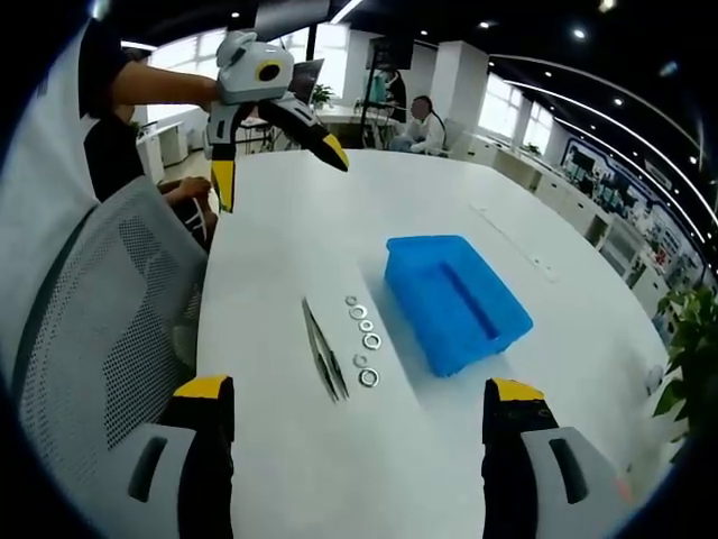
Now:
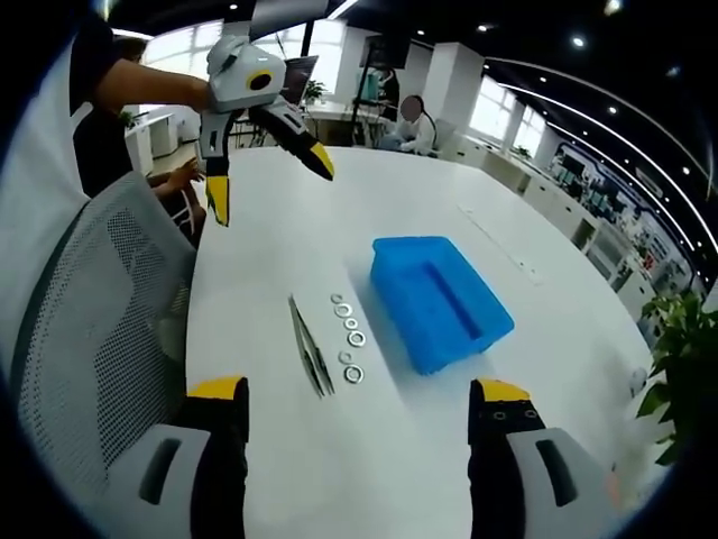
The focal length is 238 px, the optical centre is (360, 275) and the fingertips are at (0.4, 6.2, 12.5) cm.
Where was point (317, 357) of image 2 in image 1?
[331, 360]
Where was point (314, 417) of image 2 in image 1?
[329, 420]
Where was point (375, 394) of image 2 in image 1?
[391, 397]
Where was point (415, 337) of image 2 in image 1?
[432, 338]
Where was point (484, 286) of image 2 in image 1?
[501, 285]
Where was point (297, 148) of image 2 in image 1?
[309, 141]
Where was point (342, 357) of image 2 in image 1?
[357, 360]
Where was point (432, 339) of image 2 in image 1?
[449, 340]
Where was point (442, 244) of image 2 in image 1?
[457, 243]
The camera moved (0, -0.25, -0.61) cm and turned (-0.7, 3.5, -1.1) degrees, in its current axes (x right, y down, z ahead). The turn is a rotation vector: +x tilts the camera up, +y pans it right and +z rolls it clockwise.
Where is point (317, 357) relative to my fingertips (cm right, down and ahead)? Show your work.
In image 1: (331, 360)
Lens distortion: small
With the camera's turn undone = (331, 360) rotated by (0.7, -3.5, 1.1) degrees = (315, 357)
Parallax in x = 315 − 317 = -2 px, too small to triangulate
Depth by eye ≈ 22.4 cm
Right of the camera ≈ -4.3 cm
Down from the camera ≈ 8.1 cm
From the fingertips = (right, down, depth) − fingertips = (-4.3, 8.1, 22.4) − (0.4, 6.2, 12.5) = (-4.7, 1.9, 9.9) cm
Between the fingers? no
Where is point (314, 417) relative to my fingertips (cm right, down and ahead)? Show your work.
In image 1: (329, 420)
Lens distortion: too large to triangulate
Depth by eye ≈ 17.9 cm
Right of the camera ≈ -4.0 cm
Down from the camera ≈ 12.4 cm
From the fingertips = (right, down, depth) − fingertips = (-4.0, 12.4, 17.9) − (0.4, 6.2, 12.5) = (-4.4, 6.2, 5.4) cm
Between the fingers? no
